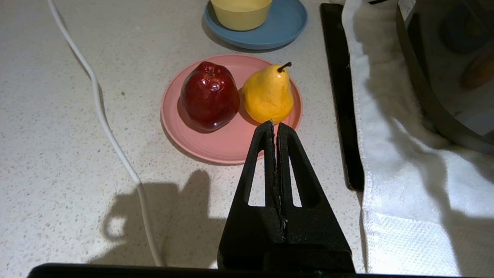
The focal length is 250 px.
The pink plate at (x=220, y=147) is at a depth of 33 centimetres.
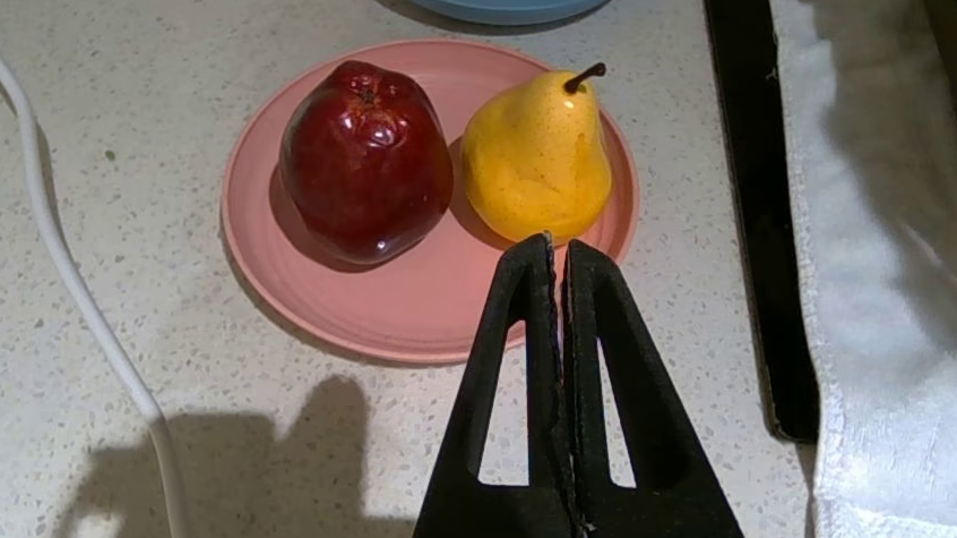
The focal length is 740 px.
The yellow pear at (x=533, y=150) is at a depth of 31 centimetres.
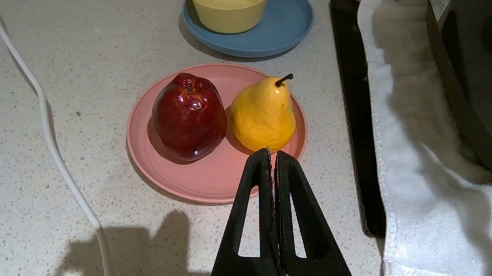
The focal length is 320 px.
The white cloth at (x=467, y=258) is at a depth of 30 centimetres.
